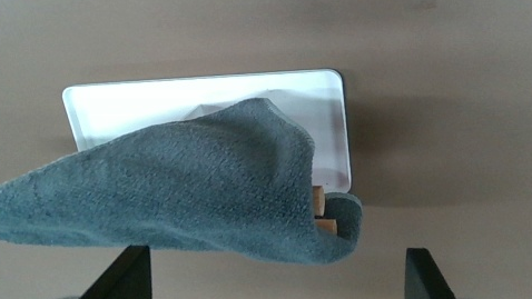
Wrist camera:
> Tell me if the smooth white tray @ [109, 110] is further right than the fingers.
No
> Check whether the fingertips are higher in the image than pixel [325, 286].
Yes
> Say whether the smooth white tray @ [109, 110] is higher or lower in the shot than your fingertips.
Higher
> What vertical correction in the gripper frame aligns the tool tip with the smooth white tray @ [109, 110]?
0.029 metres up
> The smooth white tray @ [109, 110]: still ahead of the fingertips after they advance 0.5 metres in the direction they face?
No
